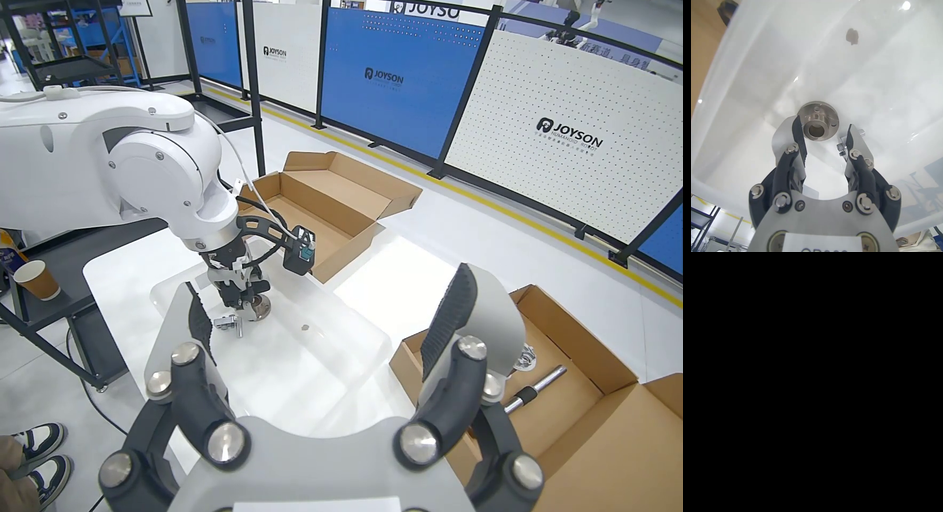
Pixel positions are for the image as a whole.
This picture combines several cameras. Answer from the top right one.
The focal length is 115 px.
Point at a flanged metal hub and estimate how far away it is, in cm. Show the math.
Pixel: (818, 119)
Edges: (812, 101), (826, 139)
Span in the image = sqrt((826 - 812)^2 + (139 - 101)^2) = 40 px
Actual span: about 4.9 cm
Distance = focal length * actual span / span in the image = 115 * 4.9 / 40 = 14.1 cm
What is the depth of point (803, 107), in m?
0.136
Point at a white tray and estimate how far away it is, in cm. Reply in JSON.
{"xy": [882, 72], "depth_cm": 11.7}
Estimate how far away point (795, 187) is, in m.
0.081
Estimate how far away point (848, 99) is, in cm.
13.4
